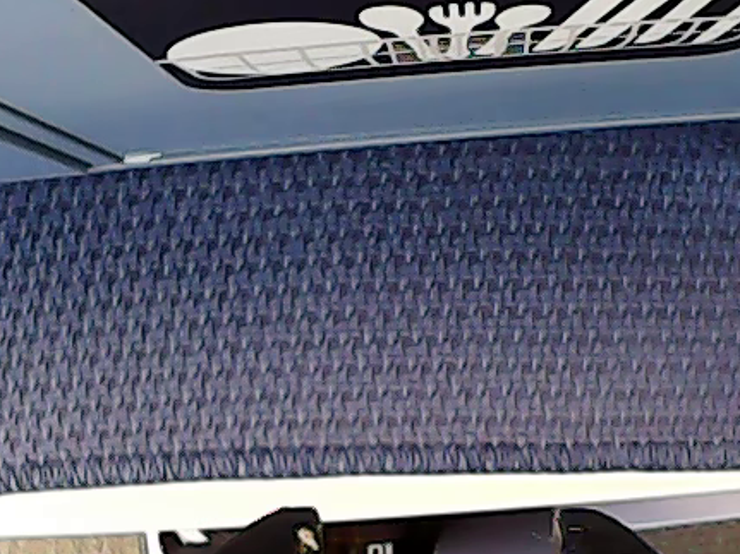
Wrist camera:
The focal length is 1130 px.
- how far away is the surface at <667, 422> from the camera in this shot
- 25.4 centimetres
- Looking at this photo, what's the depth of the surface at <541, 175>?
- 25.0 centimetres
- Would you say the surface at <515, 156> lies more than 10 centimetres from where the camera is?
- Yes
- depth of the surface at <308, 148>
- 25.3 centimetres
- What depth would a depth sensor at the camera report for the surface at <694, 151>?
- 24.9 centimetres
- If I drew a straight line from the surface at <497, 256> to the surface at <694, 151>, how long would it be?
- 5.0 centimetres
